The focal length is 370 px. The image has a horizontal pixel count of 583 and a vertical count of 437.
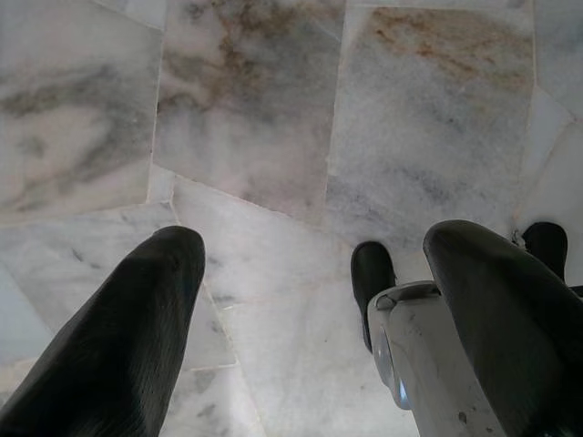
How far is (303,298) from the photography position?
643mm

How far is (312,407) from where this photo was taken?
658 mm

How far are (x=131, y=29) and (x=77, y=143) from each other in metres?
0.222

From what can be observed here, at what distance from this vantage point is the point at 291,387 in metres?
0.658

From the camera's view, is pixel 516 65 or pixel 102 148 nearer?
pixel 516 65

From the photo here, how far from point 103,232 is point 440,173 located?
23.52 inches

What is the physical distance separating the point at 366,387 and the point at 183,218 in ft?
1.432

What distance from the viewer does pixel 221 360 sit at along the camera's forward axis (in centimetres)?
66.5

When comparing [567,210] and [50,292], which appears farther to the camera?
[50,292]

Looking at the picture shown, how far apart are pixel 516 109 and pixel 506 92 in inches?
1.29

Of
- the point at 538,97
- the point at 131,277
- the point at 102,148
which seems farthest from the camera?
the point at 102,148

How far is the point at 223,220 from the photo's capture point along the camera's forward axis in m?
0.645

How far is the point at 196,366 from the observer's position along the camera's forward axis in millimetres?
669

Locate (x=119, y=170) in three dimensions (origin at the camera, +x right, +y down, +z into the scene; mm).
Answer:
(-309, -86, 655)

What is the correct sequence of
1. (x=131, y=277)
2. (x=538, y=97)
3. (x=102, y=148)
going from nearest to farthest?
(x=131, y=277)
(x=538, y=97)
(x=102, y=148)

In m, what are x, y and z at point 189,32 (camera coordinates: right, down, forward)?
(-0.179, -0.321, 0.632)

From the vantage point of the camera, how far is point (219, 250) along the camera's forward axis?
649 millimetres

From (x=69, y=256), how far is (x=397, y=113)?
0.634 m

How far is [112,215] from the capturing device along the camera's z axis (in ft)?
2.171

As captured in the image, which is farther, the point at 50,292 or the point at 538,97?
the point at 50,292

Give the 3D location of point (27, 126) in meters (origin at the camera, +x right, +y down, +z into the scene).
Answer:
(-0.481, -0.168, 0.666)

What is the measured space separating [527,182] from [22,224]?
35.05 inches

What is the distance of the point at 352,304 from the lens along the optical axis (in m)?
0.637
